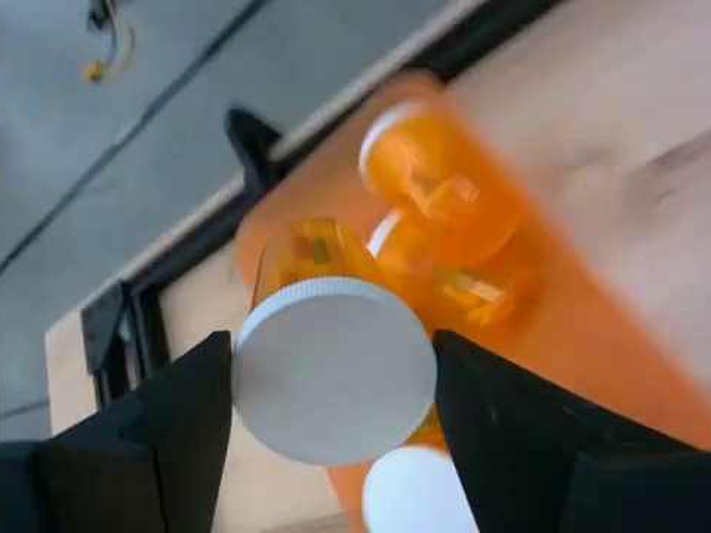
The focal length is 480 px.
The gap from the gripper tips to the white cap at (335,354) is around 0.006 m.
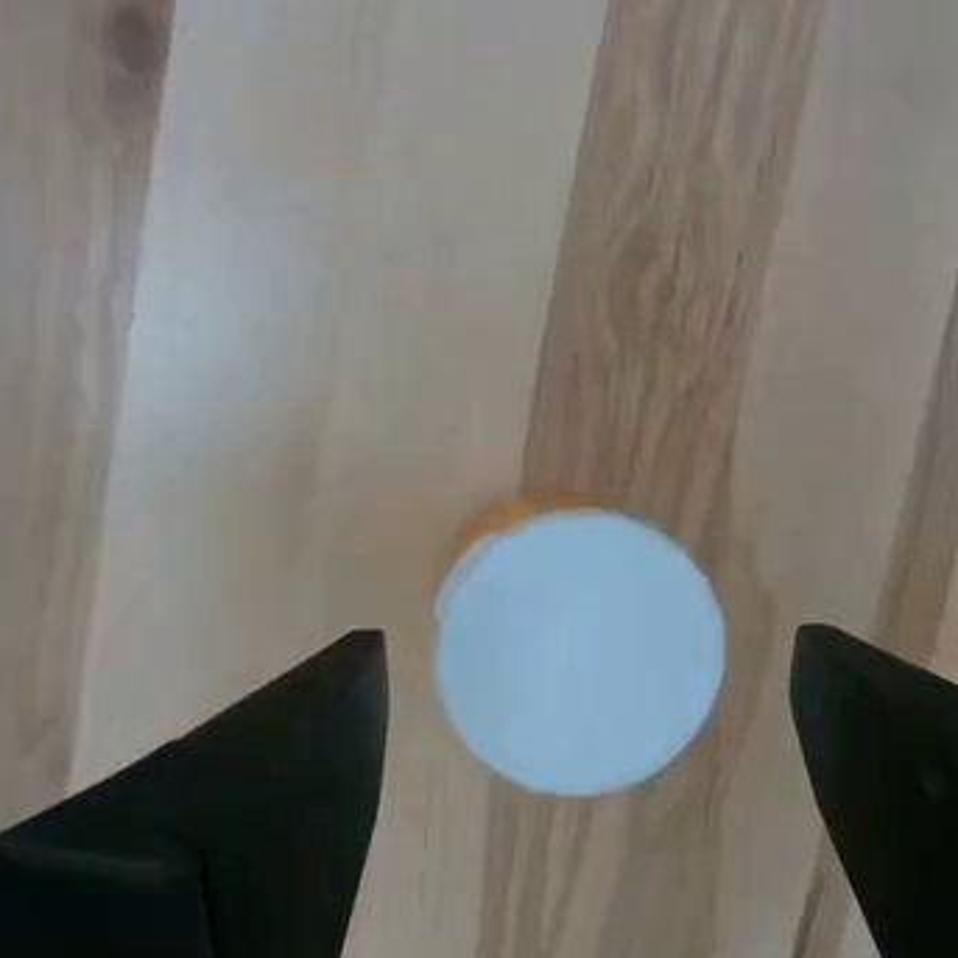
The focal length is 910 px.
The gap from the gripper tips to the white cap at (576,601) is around 0.031 m.
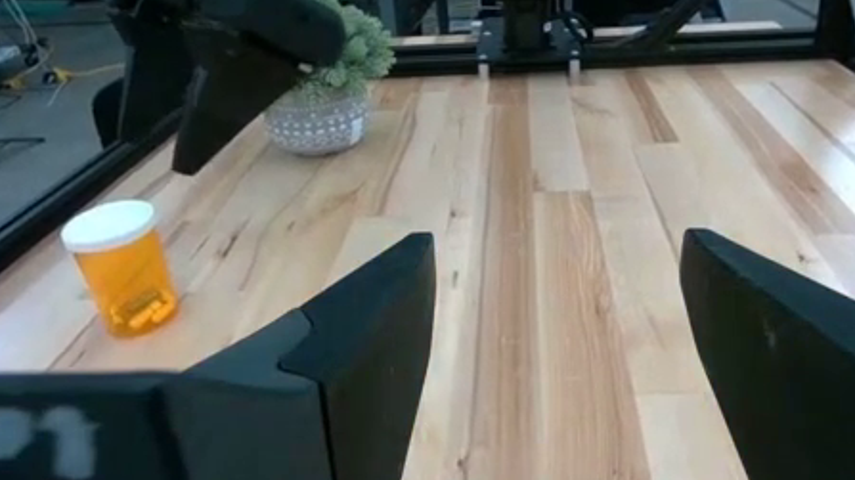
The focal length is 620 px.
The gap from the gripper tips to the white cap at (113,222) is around 0.322 m.
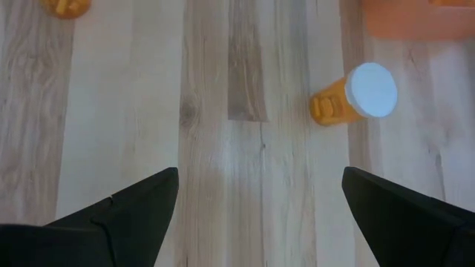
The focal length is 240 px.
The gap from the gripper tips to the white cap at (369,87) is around 0.135 m.
